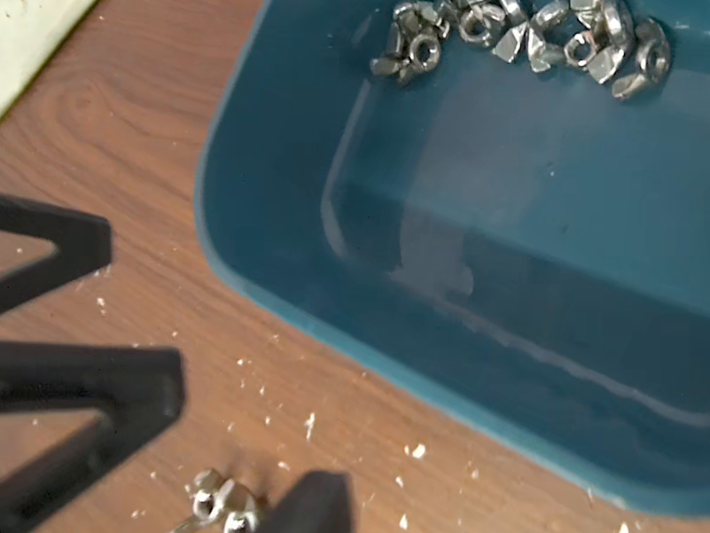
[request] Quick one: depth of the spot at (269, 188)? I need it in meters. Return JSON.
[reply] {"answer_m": 0.286}
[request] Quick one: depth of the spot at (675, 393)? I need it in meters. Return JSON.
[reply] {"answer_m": 0.190}
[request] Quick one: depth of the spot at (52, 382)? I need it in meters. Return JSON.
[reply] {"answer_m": 0.133}
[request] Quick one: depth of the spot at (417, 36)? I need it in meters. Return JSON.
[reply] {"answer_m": 0.277}
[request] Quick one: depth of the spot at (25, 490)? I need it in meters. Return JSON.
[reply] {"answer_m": 0.141}
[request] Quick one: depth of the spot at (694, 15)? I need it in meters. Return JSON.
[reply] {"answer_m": 0.195}
